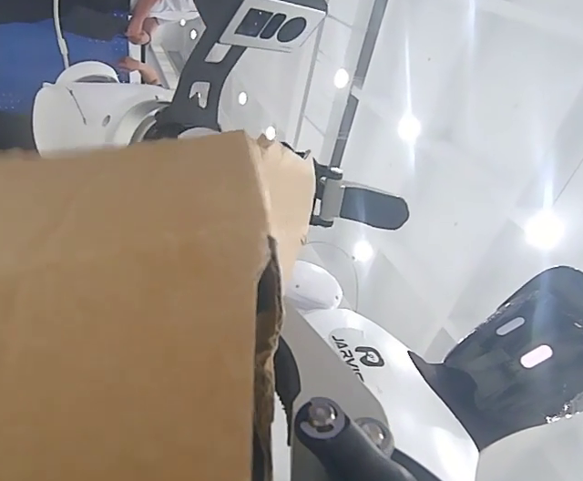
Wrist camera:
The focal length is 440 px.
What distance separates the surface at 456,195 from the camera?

around 4661 millimeters

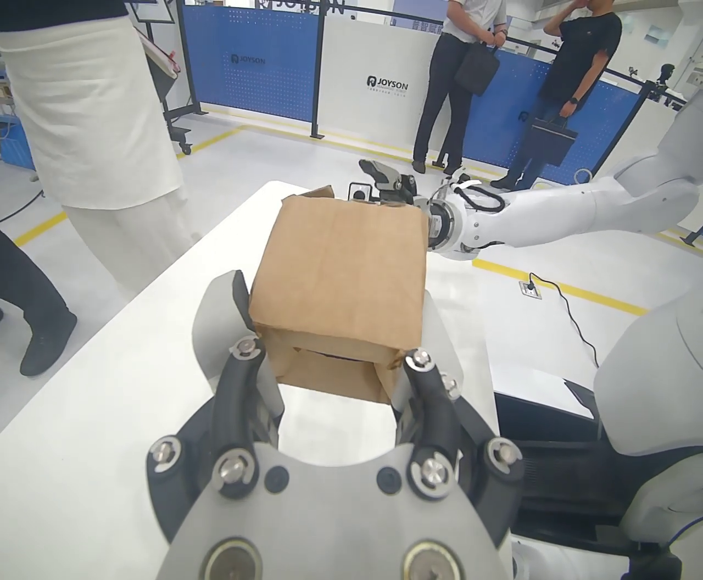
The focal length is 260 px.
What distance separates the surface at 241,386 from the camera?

around 79 millimeters

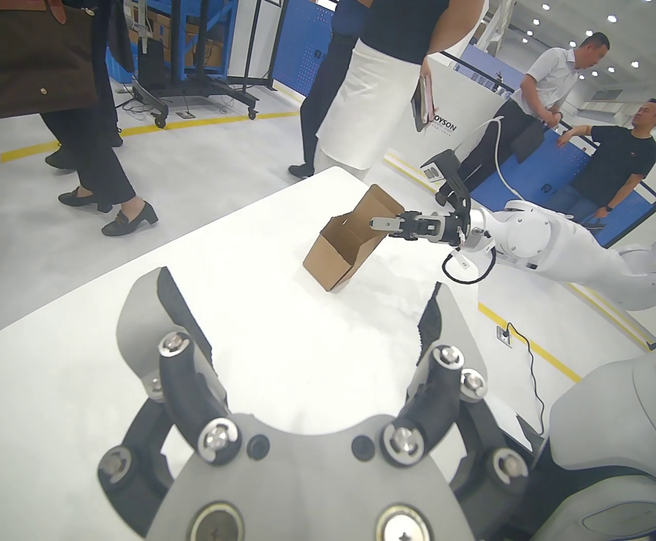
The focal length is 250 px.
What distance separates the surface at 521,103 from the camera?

around 1800 millimeters

